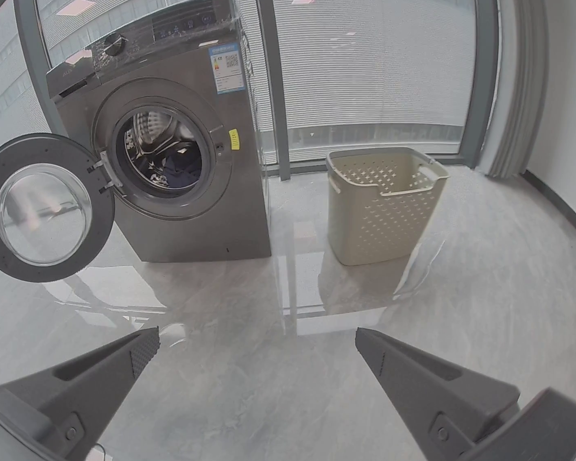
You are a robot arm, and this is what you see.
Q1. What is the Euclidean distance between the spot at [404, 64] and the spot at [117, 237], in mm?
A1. around 2006 millimetres

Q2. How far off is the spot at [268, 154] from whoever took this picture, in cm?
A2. around 122.5 centimetres

